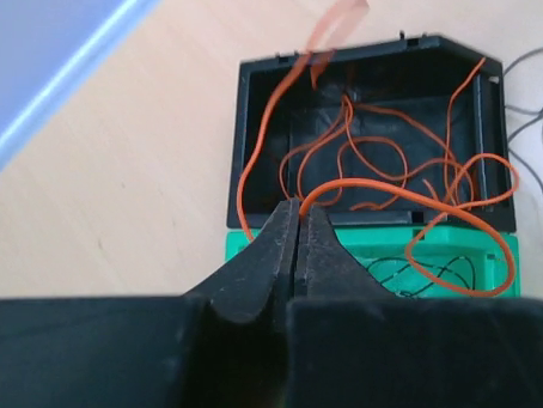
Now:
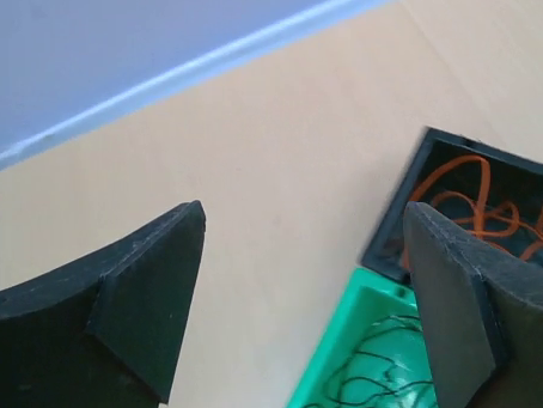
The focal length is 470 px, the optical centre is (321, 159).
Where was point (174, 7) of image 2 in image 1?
out of view
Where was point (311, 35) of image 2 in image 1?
[149, 13]
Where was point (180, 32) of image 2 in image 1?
[10, 66]
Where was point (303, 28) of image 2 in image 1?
[139, 8]
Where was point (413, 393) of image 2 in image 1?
hidden
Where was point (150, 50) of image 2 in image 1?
out of view
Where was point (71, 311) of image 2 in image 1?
on the gripper
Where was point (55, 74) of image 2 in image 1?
out of view
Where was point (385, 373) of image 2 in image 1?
hidden
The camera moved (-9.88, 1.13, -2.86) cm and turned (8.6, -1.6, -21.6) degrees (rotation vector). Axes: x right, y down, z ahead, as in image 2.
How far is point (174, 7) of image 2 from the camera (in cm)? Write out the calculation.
In image 1: out of view, so can't triangulate
Estimated depth ≈ 48.9 cm
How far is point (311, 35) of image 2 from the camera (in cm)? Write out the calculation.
In image 1: (149, 13)
Lens distortion: small
With the camera's turn undone = (149, 13) rotated by (-8.6, 1.6, 21.6) degrees = (220, 39)
Disparity in x = 220 − 311 = -91 px
Pixels from centre = 220 − 321 = -101 px
Depth = (focal length × move right − pixels from centre × move ahead) / disparity = (470 × (-9.88) − (-101) × (-2.86)) / (-91) = (-4643.6 − 288.86) / (-91) = -4932.46 / (-91) = 54.2 cm
